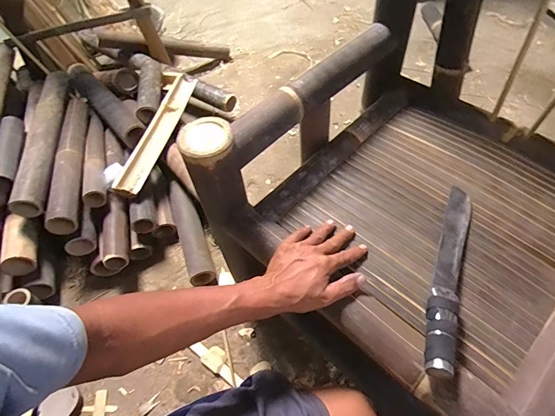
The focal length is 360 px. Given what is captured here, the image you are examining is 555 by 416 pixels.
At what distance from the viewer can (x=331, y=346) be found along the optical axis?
80.3 cm

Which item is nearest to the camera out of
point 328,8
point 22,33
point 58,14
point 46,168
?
point 46,168

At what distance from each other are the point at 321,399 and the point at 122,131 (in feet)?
2.77

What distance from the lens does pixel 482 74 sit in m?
1.32

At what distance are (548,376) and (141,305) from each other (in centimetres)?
49.5

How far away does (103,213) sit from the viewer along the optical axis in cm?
92.0

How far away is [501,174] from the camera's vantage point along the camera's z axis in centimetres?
63.8

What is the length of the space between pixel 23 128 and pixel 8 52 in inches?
13.05

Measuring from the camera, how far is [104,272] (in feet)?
2.92

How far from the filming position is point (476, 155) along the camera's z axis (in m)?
0.67

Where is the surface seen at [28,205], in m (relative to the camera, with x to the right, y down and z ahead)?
(-0.569, -0.006, 0.833)

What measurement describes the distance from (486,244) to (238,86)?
112.8 cm

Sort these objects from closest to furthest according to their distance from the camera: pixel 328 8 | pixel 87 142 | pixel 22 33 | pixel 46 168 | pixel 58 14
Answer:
pixel 46 168 → pixel 87 142 → pixel 22 33 → pixel 58 14 → pixel 328 8

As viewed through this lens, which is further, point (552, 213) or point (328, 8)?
point (328, 8)

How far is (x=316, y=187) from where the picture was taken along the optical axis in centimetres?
65.0

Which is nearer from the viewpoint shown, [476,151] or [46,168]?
[476,151]

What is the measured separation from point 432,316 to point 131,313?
14.46 inches

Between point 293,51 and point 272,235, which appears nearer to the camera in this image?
point 272,235

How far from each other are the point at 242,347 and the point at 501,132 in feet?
2.27

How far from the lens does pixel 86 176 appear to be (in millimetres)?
911

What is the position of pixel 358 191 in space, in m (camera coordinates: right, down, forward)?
(0.143, -0.029, 0.645)

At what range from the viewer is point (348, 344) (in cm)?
79.2

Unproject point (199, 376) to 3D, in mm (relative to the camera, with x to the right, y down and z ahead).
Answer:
(-169, 362, 787)
